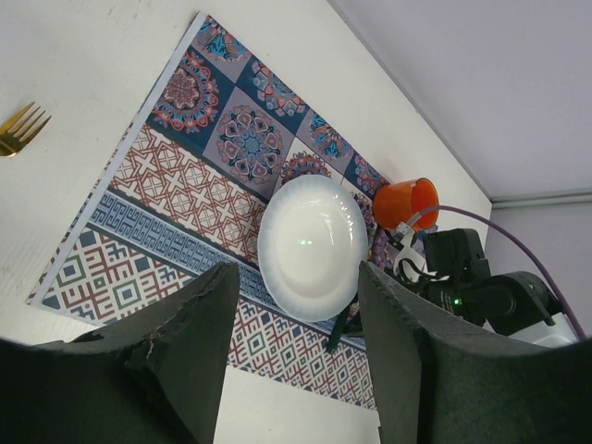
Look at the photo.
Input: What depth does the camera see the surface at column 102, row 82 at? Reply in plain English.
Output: The surface at column 102, row 82 sits 38.8 cm from the camera.
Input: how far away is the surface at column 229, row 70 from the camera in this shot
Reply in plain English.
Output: The surface at column 229, row 70 lies at roughly 48.6 cm from the camera.
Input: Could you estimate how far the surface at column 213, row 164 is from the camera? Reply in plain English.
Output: The surface at column 213, row 164 has a depth from the camera of 46.5 cm.
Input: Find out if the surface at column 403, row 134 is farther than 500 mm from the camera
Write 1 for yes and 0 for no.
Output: 1
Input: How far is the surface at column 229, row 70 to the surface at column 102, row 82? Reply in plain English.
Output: The Euclidean distance from the surface at column 229, row 70 to the surface at column 102, row 82 measures 16.5 cm.
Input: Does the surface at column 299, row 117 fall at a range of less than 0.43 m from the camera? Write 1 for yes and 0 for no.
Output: 0
